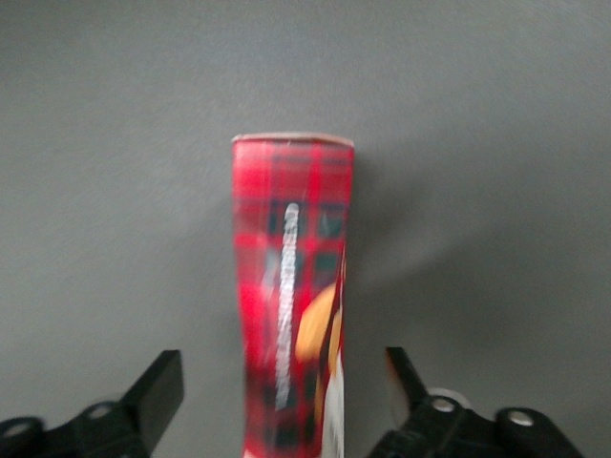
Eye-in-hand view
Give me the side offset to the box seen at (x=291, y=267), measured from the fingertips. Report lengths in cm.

right 0.6 centimetres

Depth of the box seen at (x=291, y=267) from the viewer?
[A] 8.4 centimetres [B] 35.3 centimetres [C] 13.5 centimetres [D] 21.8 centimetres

C

